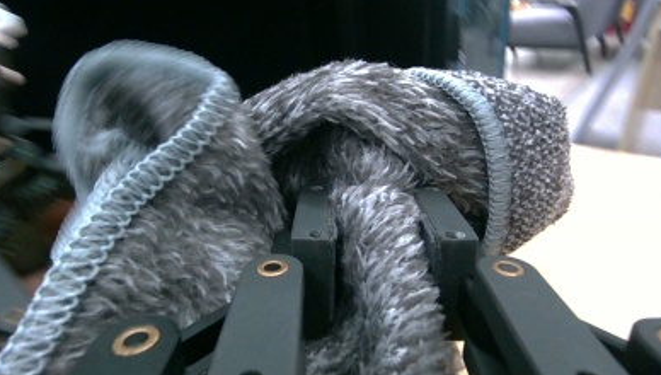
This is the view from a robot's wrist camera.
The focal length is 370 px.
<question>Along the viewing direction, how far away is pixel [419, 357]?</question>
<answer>6.7 cm.</answer>
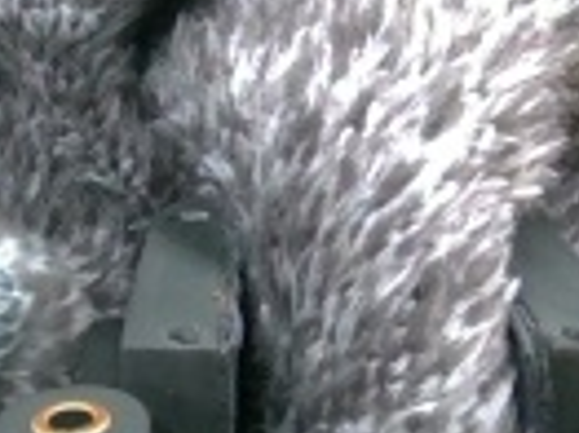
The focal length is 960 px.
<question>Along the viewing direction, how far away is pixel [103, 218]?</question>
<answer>9.2 cm.</answer>
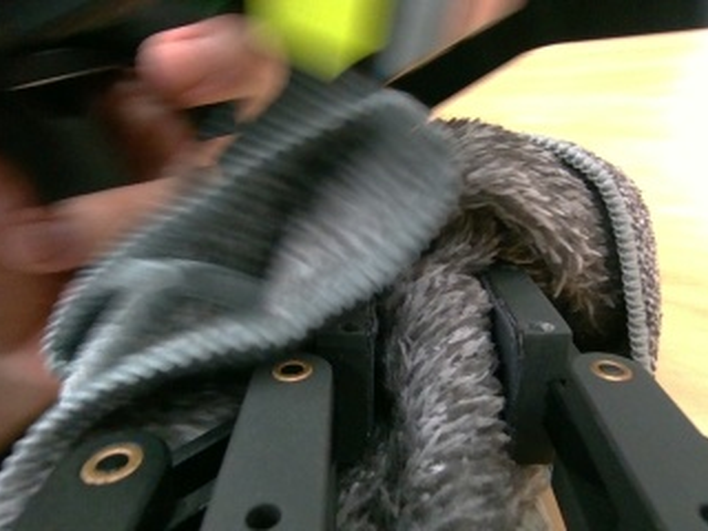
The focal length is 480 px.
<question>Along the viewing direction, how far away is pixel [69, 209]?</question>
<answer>13.6 cm.</answer>
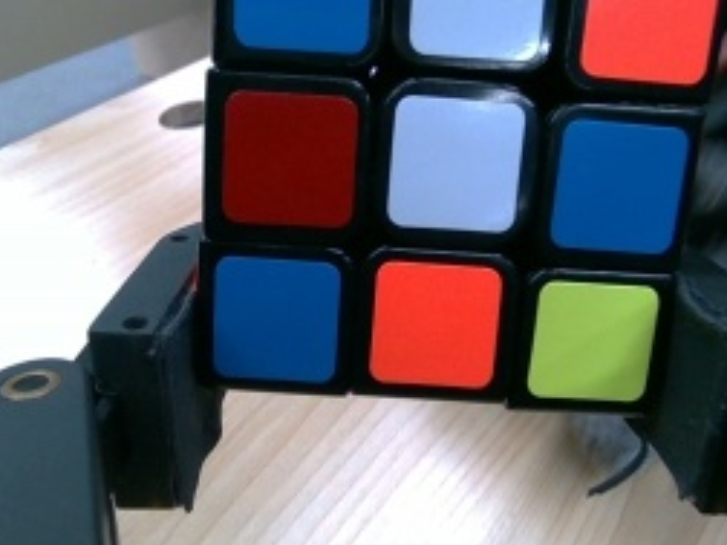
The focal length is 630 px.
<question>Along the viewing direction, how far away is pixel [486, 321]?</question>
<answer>8.4 cm.</answer>
